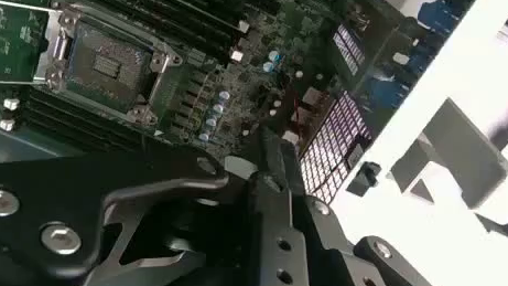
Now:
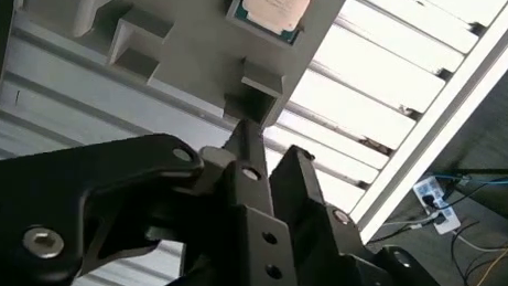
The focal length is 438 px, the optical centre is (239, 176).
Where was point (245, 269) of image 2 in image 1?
on the gripper
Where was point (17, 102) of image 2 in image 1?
hidden
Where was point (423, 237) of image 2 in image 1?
hidden
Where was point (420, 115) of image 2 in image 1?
out of view
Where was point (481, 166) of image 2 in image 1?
out of view
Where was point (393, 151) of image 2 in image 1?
out of view
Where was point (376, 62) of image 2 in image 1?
out of view
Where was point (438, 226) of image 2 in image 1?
hidden
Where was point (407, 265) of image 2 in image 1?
on the gripper
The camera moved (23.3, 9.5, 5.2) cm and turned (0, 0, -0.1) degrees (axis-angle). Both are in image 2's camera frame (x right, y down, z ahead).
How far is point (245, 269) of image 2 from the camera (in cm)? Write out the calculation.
Same point in image 1: it moves with the camera, so can't triangulate
Estimated depth ≈ 7.8 cm
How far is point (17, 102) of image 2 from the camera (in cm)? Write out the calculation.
Same point in image 1: hidden, so can't triangulate
Estimated depth ≈ 37.9 cm
